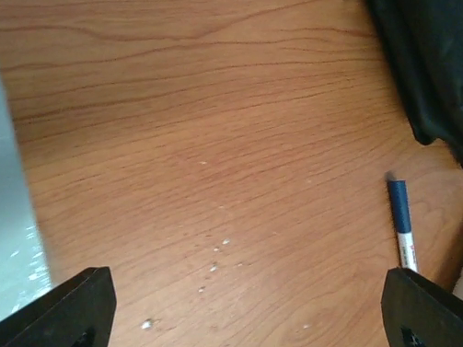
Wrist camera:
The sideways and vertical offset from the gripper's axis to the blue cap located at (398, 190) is 112 millimeters to the right and 62 millimeters down.
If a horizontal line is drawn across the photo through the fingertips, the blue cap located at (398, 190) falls above it.
